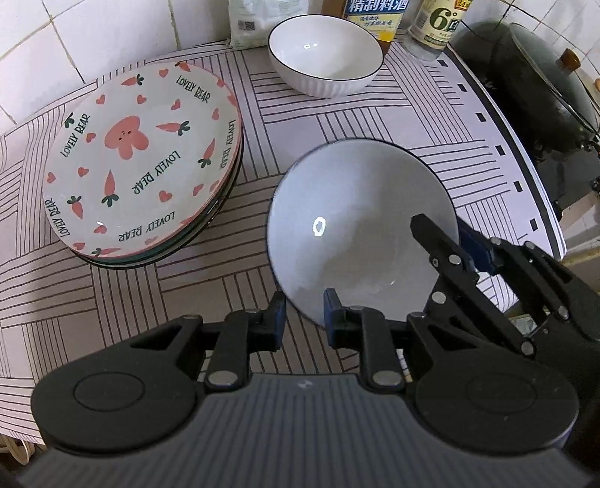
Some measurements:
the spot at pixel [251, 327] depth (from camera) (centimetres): 10
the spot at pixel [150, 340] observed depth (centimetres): 7
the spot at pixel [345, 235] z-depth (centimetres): 19
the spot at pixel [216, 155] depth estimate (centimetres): 22
